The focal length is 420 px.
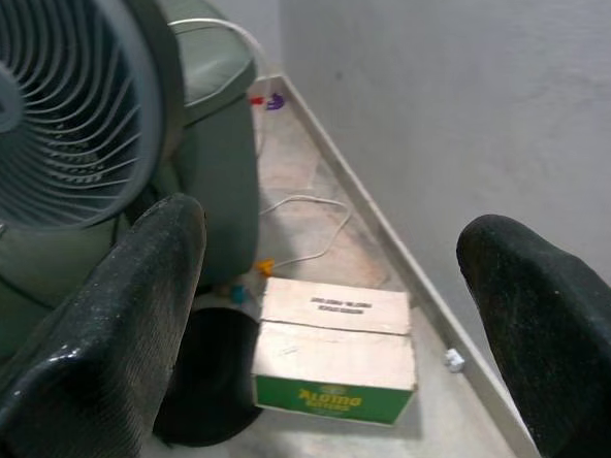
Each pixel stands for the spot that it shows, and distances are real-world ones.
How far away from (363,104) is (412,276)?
42.4 cm

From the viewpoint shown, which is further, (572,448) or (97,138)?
(97,138)

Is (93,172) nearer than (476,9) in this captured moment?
Yes

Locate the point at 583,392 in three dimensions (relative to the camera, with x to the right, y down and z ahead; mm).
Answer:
(41, 24, 61)

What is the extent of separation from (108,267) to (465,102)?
0.688 meters

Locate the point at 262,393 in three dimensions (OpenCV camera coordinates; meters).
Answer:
(-0.079, 0.304, 0.780)

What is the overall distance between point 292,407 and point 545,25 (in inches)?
29.13

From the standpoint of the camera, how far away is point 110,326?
5.9 centimetres

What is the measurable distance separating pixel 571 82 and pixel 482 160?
0.629 feet

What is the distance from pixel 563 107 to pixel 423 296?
54.7 cm

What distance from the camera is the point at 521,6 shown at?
514mm

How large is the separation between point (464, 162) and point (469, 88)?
124 millimetres

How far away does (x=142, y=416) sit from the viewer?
70mm

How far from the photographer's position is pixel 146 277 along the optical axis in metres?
0.068

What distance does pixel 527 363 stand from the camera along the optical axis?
7.4 cm

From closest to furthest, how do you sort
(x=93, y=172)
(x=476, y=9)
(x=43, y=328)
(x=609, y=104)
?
(x=43, y=328)
(x=93, y=172)
(x=609, y=104)
(x=476, y=9)

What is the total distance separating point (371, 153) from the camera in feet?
3.388

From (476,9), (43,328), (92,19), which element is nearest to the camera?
(43,328)

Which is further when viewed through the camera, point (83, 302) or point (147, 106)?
point (147, 106)

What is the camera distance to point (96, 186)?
352mm

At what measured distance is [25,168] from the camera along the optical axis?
1.157 ft

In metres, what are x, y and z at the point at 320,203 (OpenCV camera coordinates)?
(0.044, -0.073, 1.215)

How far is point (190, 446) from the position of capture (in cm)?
81.1
